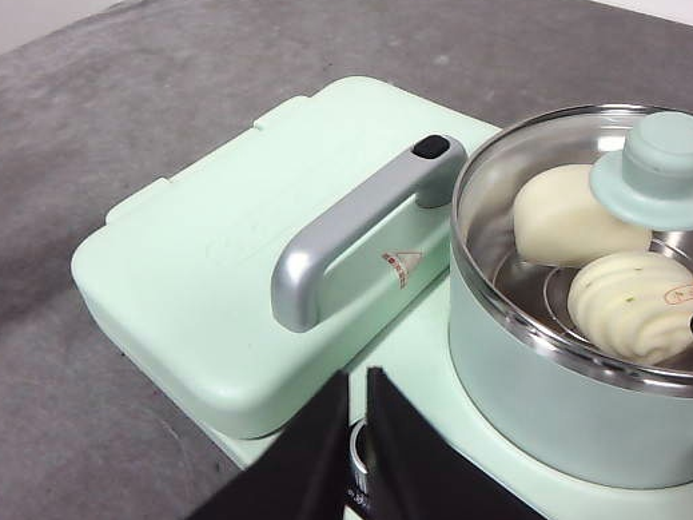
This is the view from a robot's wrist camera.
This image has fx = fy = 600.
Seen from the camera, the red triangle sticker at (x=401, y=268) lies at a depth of 31.9 centimeters.
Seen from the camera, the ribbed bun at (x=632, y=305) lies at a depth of 25.0 centimeters.
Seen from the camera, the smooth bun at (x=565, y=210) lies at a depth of 28.6 centimeters.
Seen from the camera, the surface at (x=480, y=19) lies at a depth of 68.2 centimeters.
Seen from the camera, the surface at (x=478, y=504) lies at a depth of 7.5 centimeters.
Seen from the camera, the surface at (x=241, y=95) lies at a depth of 61.3 centimeters.
